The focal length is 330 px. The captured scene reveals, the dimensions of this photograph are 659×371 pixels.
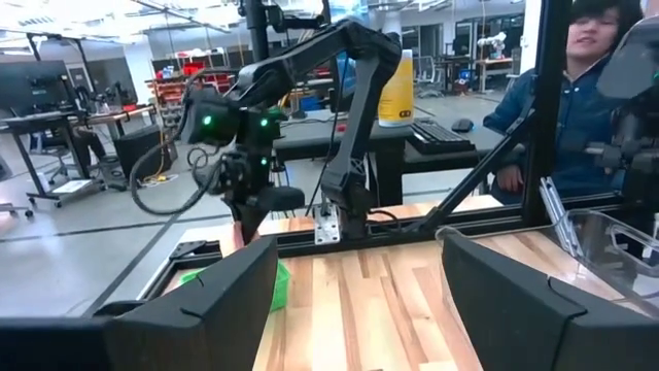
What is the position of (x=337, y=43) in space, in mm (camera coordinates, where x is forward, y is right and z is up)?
(557, 8, 242)

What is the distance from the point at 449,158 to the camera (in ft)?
3.191

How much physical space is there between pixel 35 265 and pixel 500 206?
3.172m

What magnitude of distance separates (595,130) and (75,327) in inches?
48.52

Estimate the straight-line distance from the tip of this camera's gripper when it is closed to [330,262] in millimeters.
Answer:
539

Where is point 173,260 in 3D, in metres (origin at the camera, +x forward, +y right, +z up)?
(0.668, -0.320, -0.144)

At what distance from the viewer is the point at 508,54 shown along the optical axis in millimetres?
4386

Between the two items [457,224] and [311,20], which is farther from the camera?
[311,20]

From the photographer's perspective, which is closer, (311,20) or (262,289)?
(262,289)

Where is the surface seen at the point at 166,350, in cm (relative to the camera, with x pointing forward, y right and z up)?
(4.7, -2.3, -2.3)

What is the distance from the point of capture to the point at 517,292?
0.235ft

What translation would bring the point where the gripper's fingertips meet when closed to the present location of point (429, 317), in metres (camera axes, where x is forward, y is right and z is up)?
(0.366, 0.129, -0.166)

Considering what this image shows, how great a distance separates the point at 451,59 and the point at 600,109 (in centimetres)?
397.1

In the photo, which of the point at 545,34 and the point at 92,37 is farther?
the point at 92,37

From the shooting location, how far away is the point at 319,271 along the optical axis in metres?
0.609

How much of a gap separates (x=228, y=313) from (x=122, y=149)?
14.643 feet

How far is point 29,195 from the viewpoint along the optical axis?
363.6 centimetres

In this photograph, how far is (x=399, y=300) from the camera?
517 millimetres

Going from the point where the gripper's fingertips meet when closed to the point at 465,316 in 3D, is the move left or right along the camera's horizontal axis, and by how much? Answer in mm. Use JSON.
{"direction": "right", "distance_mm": 27}

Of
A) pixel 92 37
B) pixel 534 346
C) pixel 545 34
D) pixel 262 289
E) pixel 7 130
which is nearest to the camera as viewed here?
pixel 534 346

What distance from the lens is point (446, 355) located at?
16.36 inches

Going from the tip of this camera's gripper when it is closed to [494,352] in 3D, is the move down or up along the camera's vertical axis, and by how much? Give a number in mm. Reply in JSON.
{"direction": "down", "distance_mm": 21}

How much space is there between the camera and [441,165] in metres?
0.985

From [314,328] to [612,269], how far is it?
0.447 meters

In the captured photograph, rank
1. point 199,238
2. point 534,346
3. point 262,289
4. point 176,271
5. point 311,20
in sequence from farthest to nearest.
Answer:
point 311,20 → point 199,238 → point 176,271 → point 262,289 → point 534,346

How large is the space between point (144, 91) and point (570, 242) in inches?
207.65

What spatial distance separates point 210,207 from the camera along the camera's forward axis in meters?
3.151
